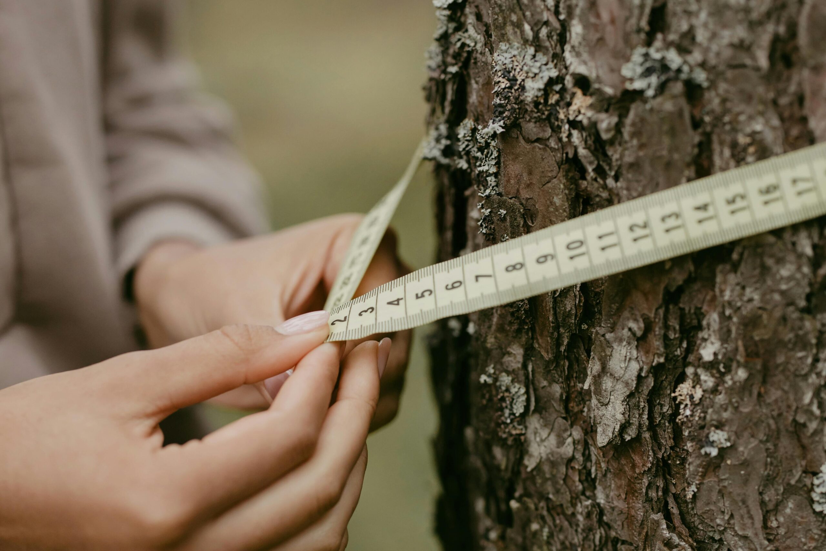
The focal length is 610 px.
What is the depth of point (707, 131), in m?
0.195
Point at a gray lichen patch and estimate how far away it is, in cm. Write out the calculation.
Position in the image: (659, 70)
Edge pixels: (622, 68), (704, 71)
Apparent size = sqrt((704 - 622)^2 + (71 - 68)^2) = 82 px
Actual size ≈ 2.6 cm
Distance from the camera = focal length * actual size / apparent size = 610 * 2.6 / 82 = 19.3 cm
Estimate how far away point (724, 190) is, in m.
0.192
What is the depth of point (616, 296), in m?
0.221
